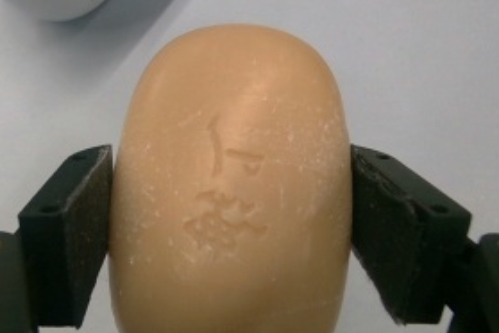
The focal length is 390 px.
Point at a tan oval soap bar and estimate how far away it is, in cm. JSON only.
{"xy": [231, 185], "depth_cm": 8.4}
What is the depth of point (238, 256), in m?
0.082
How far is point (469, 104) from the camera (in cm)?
19.6
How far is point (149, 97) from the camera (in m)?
0.098
